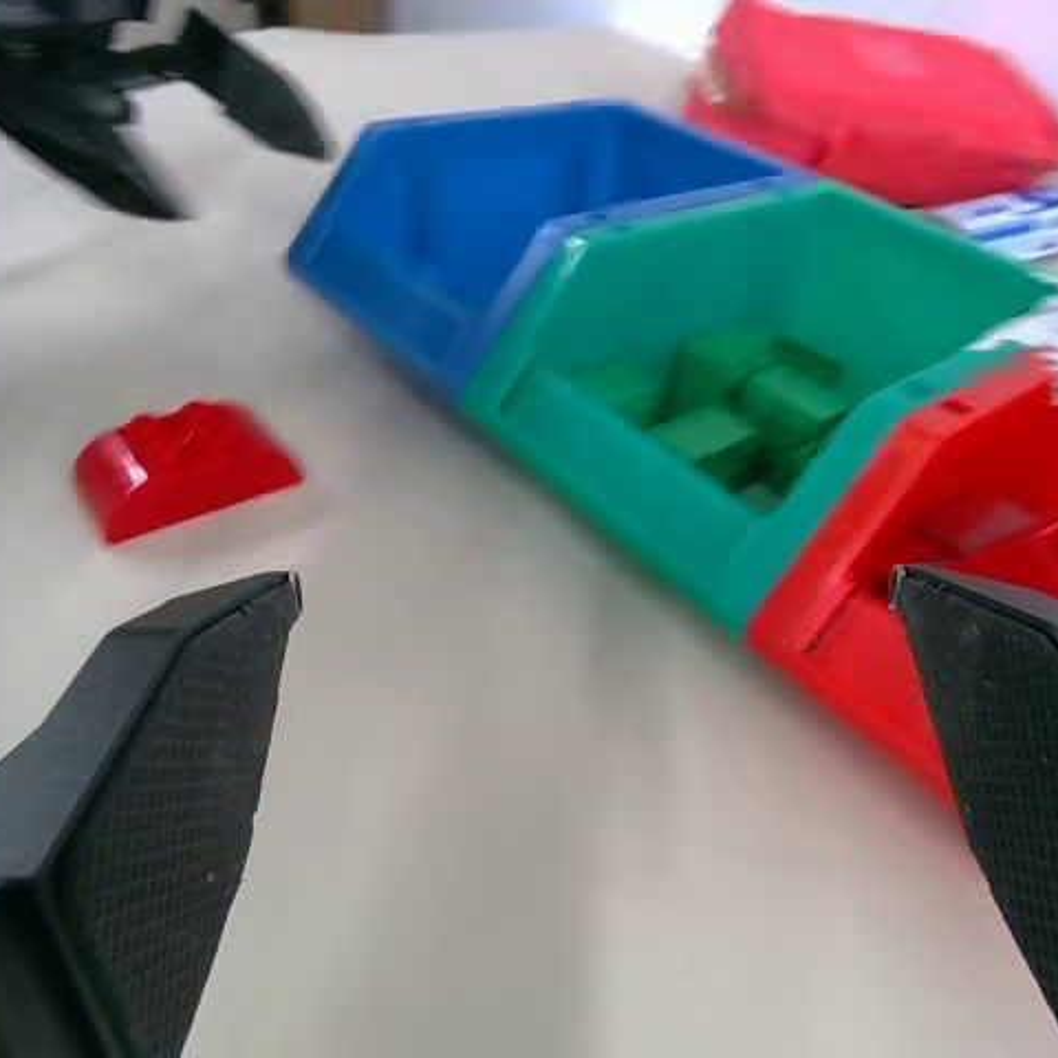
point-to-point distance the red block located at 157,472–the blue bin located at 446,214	174 mm
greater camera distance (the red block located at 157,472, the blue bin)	The blue bin
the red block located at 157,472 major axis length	55 mm
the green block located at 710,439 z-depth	265 mm
